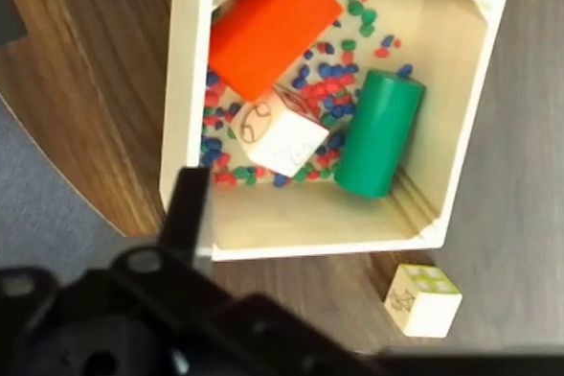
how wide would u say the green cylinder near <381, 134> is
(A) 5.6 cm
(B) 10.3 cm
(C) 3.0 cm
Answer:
C
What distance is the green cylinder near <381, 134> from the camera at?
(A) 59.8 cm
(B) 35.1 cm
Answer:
B
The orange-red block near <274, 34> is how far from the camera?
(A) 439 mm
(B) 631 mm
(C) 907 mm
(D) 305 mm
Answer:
D
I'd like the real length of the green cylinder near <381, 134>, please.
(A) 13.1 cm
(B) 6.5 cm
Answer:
B
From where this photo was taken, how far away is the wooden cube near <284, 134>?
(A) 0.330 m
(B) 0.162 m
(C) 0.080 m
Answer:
A
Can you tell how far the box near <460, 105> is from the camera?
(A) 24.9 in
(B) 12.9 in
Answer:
B
